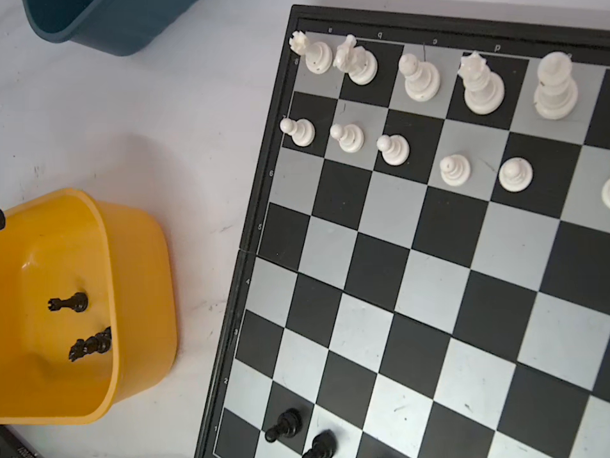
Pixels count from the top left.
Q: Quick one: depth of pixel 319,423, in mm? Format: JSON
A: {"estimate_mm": 273}
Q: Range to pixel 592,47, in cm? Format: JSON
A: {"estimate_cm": 19.7}
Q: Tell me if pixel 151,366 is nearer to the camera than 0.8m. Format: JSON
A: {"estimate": true}
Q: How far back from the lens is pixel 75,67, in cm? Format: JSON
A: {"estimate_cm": 46.4}
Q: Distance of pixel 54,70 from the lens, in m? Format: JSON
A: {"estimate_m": 0.485}
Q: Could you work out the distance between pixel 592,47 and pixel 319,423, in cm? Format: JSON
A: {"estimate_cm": 25.0}
